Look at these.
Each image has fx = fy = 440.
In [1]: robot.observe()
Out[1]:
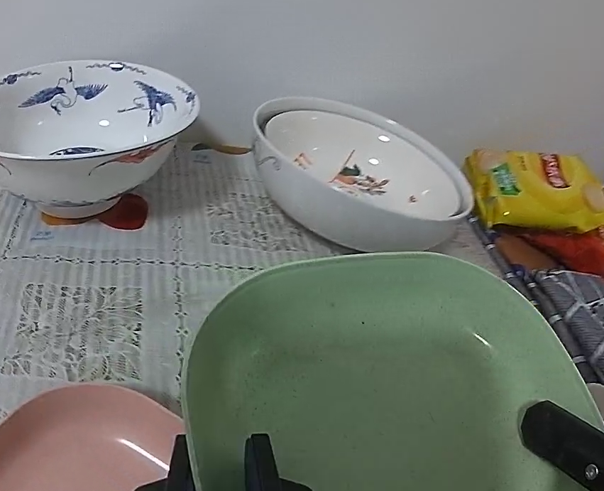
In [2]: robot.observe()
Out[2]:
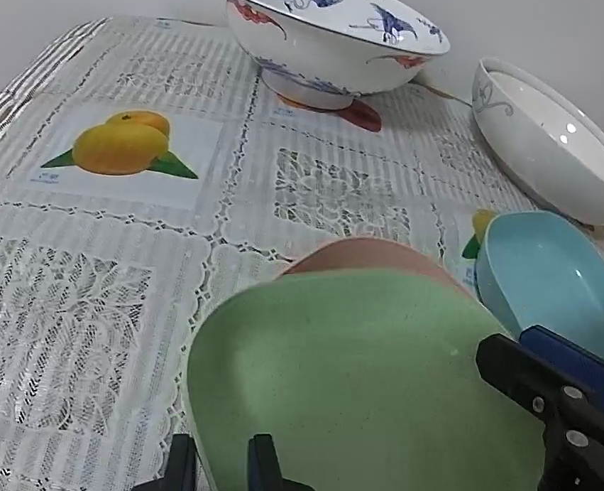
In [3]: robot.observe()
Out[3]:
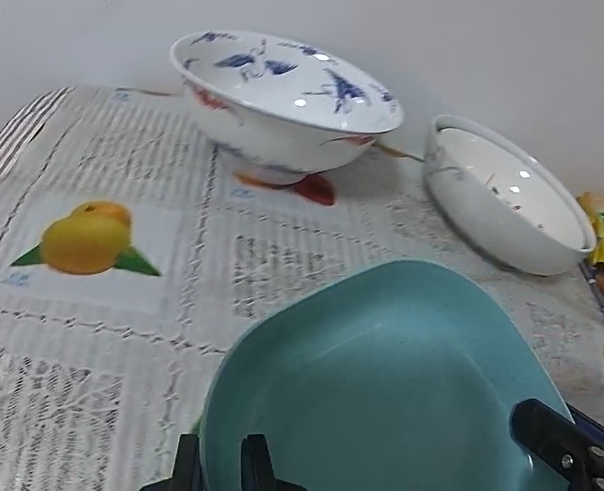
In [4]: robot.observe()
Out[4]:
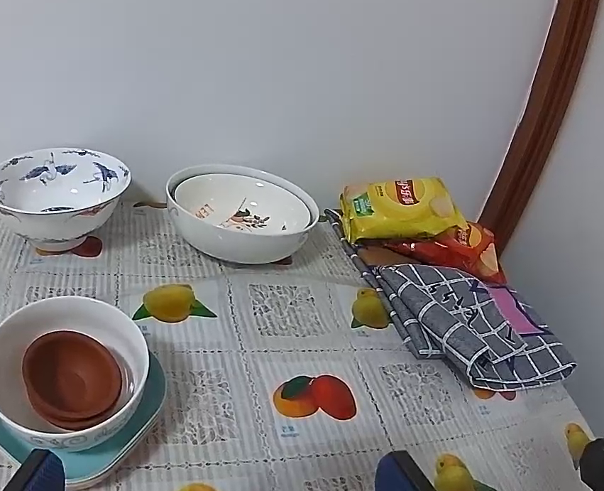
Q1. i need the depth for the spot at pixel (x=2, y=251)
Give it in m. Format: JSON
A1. {"answer_m": 0.434}

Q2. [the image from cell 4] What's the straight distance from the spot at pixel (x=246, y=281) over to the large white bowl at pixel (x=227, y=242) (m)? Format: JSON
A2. {"answer_m": 0.052}

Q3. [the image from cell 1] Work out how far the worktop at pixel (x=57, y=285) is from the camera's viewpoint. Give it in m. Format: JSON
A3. {"answer_m": 0.243}

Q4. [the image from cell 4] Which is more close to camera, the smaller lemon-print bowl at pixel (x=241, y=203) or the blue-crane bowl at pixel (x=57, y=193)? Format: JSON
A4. {"answer": "blue-crane bowl"}

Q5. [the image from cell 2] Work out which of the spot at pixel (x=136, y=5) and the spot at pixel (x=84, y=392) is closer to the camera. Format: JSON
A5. {"answer": "spot at pixel (x=84, y=392)"}

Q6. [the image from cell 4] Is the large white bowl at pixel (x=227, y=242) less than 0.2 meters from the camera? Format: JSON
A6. {"answer": false}

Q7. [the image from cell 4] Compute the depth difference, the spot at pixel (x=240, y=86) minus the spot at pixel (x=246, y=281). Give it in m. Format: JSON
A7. {"answer_m": 0.082}

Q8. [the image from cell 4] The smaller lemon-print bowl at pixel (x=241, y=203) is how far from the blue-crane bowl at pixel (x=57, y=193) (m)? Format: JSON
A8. {"answer_m": 0.259}

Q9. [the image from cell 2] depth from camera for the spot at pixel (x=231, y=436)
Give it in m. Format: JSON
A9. {"answer_m": 0.120}

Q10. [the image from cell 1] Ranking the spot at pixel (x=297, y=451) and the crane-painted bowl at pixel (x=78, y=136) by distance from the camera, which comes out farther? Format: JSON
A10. {"answer": "crane-painted bowl at pixel (x=78, y=136)"}

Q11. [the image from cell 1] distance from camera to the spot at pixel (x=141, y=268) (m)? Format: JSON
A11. {"answer_m": 0.274}

